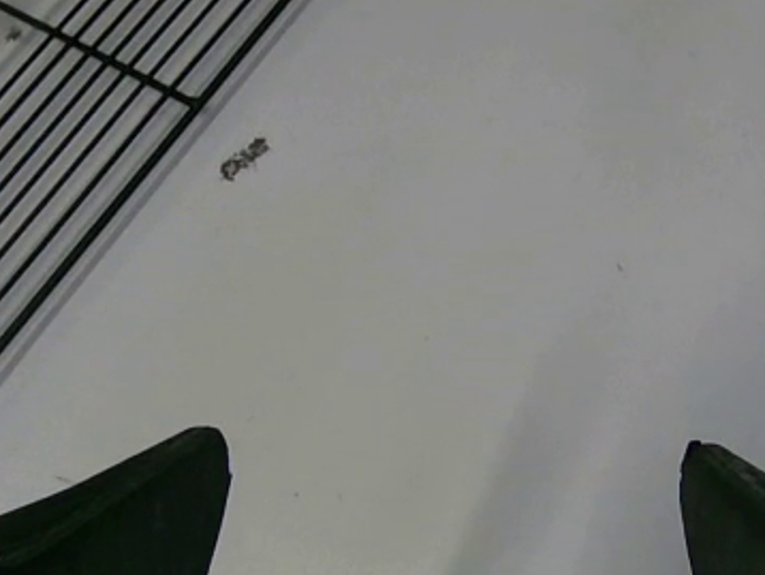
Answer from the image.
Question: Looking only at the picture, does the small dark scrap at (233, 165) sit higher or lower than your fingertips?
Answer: In the picture, the small dark scrap at (233, 165) appears higher than the fingertips.

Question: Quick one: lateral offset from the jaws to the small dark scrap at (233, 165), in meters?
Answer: 0.121 m left, roughly.

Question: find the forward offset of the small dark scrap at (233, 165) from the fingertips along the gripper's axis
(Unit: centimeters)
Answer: 25.8 cm.

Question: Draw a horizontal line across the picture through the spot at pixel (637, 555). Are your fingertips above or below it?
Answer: The fingertips appear above the spot at pixel (637, 555) in the picture.

